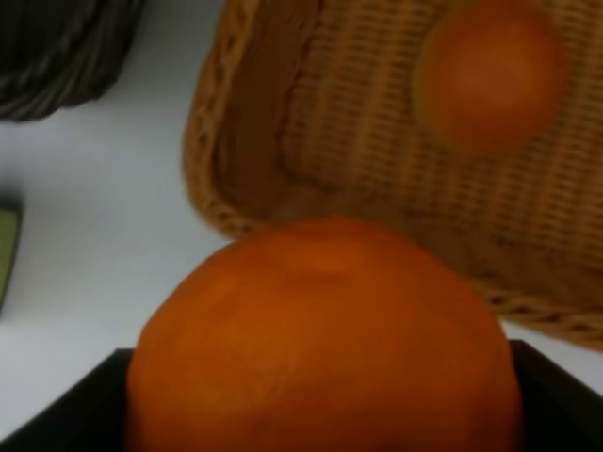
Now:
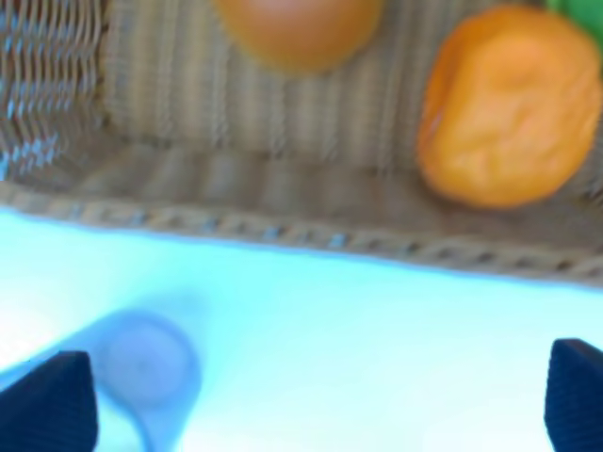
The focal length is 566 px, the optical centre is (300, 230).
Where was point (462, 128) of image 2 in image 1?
out of view
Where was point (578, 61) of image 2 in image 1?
out of view
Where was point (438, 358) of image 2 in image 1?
hidden
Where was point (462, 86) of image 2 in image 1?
out of view
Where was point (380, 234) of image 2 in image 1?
[534, 303]
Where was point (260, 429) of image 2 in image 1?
out of view
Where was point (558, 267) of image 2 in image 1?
out of view
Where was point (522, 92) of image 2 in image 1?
out of view
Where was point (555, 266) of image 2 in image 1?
out of view
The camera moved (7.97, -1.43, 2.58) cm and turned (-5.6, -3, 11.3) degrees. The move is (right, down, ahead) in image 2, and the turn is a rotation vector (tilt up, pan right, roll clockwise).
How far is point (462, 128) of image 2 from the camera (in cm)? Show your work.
In image 1: out of view, so can't triangulate
Estimated depth ≈ 19.1 cm
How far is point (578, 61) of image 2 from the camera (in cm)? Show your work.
In image 1: out of view, so can't triangulate
Estimated depth ≈ 18.8 cm
